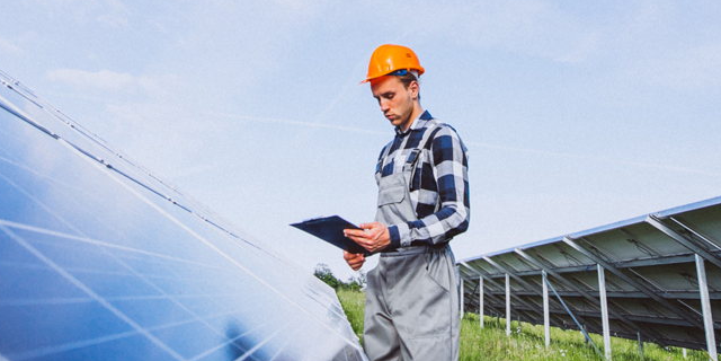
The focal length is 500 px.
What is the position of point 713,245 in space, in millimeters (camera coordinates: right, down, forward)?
(5144, 948, 6995)

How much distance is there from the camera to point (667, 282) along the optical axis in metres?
9.38

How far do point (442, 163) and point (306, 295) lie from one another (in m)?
2.94

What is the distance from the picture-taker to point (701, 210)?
20.7 feet

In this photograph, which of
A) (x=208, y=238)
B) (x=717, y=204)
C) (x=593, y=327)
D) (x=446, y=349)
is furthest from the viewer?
(x=593, y=327)

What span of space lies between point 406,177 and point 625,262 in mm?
8063

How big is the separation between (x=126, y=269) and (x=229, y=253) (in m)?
2.19

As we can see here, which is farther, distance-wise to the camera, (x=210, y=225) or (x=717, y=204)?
(x=717, y=204)

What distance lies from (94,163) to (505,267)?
1437 cm

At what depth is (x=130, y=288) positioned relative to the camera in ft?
3.72

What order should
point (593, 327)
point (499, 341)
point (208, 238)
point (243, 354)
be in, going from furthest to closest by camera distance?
point (593, 327)
point (499, 341)
point (208, 238)
point (243, 354)

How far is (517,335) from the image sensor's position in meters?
11.9

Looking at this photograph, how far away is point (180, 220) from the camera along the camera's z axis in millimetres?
3072

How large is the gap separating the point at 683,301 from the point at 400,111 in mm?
9506

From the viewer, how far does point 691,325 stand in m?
10.5

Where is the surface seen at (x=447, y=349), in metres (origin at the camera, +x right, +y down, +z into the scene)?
(0.44, 0.83, 2.43)

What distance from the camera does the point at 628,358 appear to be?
10.1m

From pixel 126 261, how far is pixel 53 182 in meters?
0.41

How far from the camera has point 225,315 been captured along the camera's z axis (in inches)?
61.9

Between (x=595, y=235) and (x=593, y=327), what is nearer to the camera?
(x=595, y=235)

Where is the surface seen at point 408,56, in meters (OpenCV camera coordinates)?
(0.30, -0.74, 3.04)

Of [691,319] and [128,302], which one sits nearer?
[128,302]

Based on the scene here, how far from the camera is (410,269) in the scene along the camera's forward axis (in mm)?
2566
